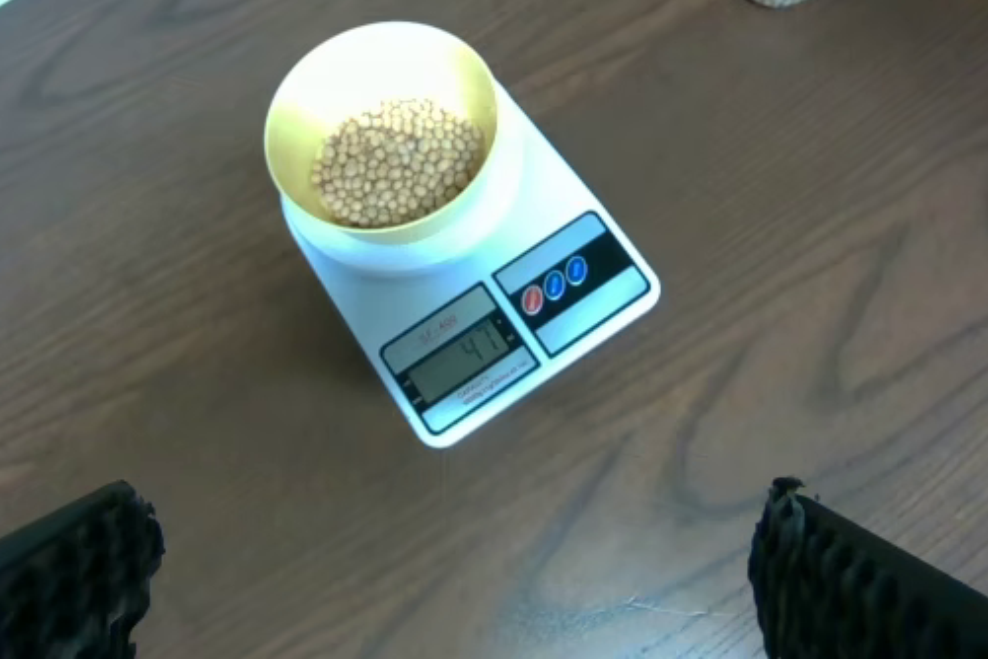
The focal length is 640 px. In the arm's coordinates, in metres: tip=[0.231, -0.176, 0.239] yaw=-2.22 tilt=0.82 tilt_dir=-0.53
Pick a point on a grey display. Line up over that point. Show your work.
Grey display: at (460, 356)
Where the gripper would land: (515, 540)
Gap right in the picture ≈ -0.027 m
Gap up in the picture ≈ 0.091 m
Picture right, in the arm's axes = (cos(yaw), sin(yaw)) = (cos(-2.22), sin(-2.22)) = (-0.605, -0.797)
Picture up, in the arm's axes = (-sin(yaw), cos(yaw)) = (0.797, -0.605)
Move = gap right × picture right + gap up × picture up = -0.027 × (-0.605, -0.797) + 0.091 × (0.797, -0.605) = (0.089, -0.034) m
New position = tip + move = (0.231, -0.176) + (0.089, -0.034) = (0.320, -0.210) m
Distance to move = √(0.089² + (-0.034)²) = 0.095 m
Lined up already (within 0.02 m)? 0.095 ≥ 0.02, so no
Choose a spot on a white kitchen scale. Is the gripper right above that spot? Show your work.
White kitchen scale: at (353, 302)
Where the gripper would land: (515, 540)
Gap right in the picture ≈ -0.084 m
Gap up in the picture ≈ 0.121 m
Picture right, in the arm's axes = (cos(yaw), sin(yaw)) = (cos(-2.22), sin(-2.22)) = (-0.605, -0.797)
Picture up, in the arm's axes = (-sin(yaw), cos(yaw)) = (0.797, -0.605)
Move = gap right × picture right + gap up × picture up = -0.084 × (-0.605, -0.797) + 0.121 × (0.797, -0.605) = (0.147, -0.006) m
New position = tip + move = (0.231, -0.176) + (0.147, -0.006) = (0.378, -0.182) m
Distance to move = √(0.147² + (-0.006)²) = 0.147 m
Lined up (within 0.02 m)? 0.147 ≥ 0.02, so no
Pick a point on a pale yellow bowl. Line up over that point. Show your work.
Pale yellow bowl: at (290, 91)
Where the gripper would land: (515, 540)
Gap right in the picture ≈ -0.109 m
Gap up in the picture ≈ 0.218 m
Picture right, in the arm's axes = (cos(yaw), sin(yaw)) = (cos(-2.22), sin(-2.22)) = (-0.605, -0.797)
Picture up, in the arm's axes = (-sin(yaw), cos(yaw)) = (0.797, -0.605)
Move = gap right × picture right + gap up × picture up = -0.109 × (-0.605, -0.797) + 0.218 × (0.797, -0.605) = (0.240, -0.045) m
New position = tip + move = (0.231, -0.176) + (0.240, -0.045) = (0.471, -0.221) m
Distance to move = √(0.240² + (-0.045)²) = 0.244 m
Lined up already (within 0.02 m)? 0.244 ≥ 0.02, so no
